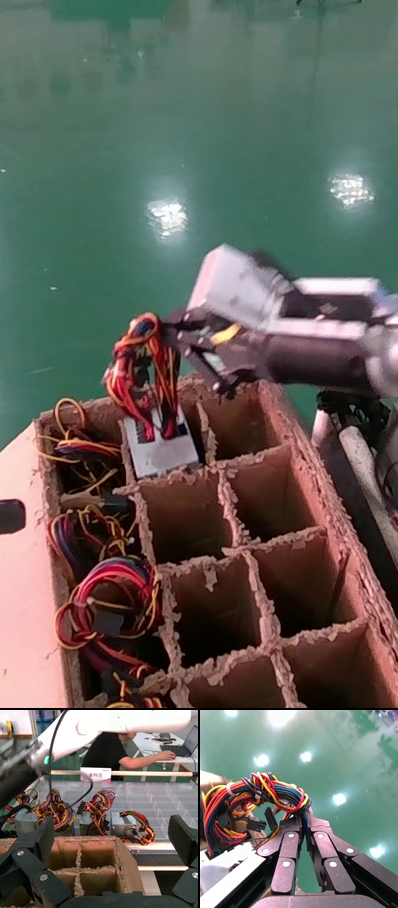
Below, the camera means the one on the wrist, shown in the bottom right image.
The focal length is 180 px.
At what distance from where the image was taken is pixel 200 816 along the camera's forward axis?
0.228 meters

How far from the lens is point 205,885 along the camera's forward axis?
0.206m

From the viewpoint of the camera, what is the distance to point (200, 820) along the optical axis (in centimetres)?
22.9

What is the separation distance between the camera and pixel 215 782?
10.26 inches

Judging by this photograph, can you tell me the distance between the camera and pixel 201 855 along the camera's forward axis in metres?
0.221
